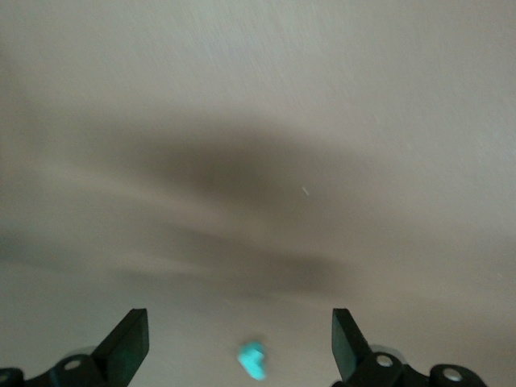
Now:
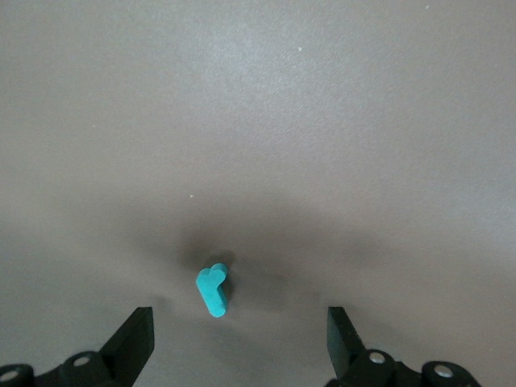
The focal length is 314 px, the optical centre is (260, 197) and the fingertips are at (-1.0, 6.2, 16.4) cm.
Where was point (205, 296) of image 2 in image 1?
[248, 368]
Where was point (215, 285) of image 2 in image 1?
[256, 361]
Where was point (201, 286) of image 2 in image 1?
[246, 363]
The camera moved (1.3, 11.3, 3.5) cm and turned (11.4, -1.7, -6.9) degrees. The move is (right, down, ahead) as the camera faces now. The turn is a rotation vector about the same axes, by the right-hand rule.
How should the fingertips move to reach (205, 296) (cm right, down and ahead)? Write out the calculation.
Match in image 1: (248, 368)
Lens distortion: small
Without the rotation = (248, 368) rotated by (-11.4, 1.7, 6.9) degrees = (229, 457)
Parallax in y = 457 - 296 = 161 px
Pixels from centre = 457 - 197 = 260 px
Depth = (focal length × move down - pixels from centre × move ahead) / parallax = (314 × 11.3 - 260 × 3.5) / 161 = (3548.2 - 910) / 161 = 2638.2 / 161 = 16.4 cm
Right of the camera = (x - centre x) × depth / focal length = (205 - 260) × 16.4 / 314 = -2.9 cm
Down from the camera = (y - centre y) × depth / focal length = (296 - 197) × 16.4 / 314 = 5.2 cm
From the fingertips = (right, down, depth) - fingertips = (-2.9, 5.2, 16.4) - (-1.0, 6.2, 16.4) = (-1.9, -1.0, 0.0) cm
Would closing now pinch that exact spot? maybe
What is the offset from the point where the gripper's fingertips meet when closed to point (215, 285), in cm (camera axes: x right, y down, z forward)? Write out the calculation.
Match in image 1: (256, 361)
Lens distortion: small
Without the rotation = (256, 361) rotated by (-11.4, 1.7, 6.9) degrees = (239, 449)
Parallax in y = 449 - 285 = 164 px
Pixels from centre = 449 - 197 = 252 px
Depth = (focal length × move down - pixels from centre × move ahead) / parallax = (314 × 11.3 - 252 × 3.5) / 164 = (3548.2 - 882) / 164 = 2666.2 / 164 = 16.3 cm
Right of the camera = (x - centre x) × depth / focal length = (215 - 260) × 16.3 / 314 = -2.3 cm
Down from the camera = (y - centre y) × depth / focal length = (285 - 197) × 16.3 / 314 = 4.6 cm
From the fingertips = (right, down, depth) - fingertips = (-2.3, 4.6, 16.3) - (-1.0, 6.2, 16.4) = (-1.3, -1.6, -0.1) cm
Would closing now pinch that exact spot? maybe
